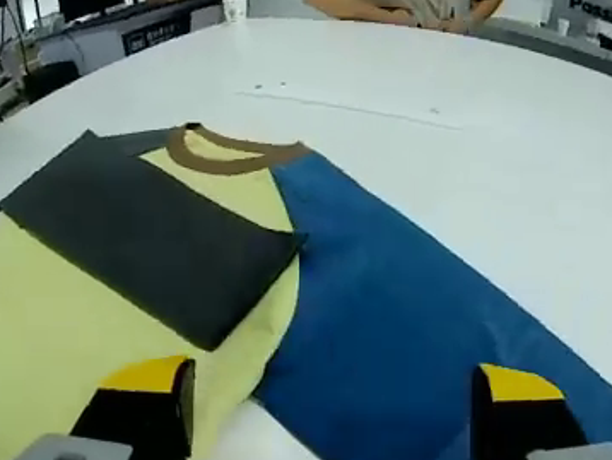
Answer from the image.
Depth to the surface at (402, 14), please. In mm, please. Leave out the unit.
874
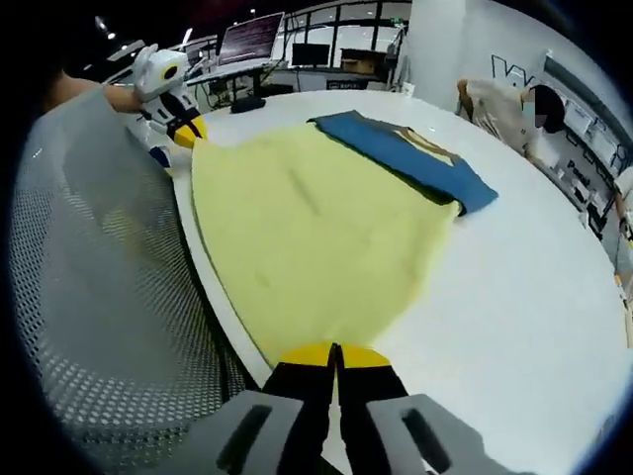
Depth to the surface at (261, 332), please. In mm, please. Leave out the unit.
122
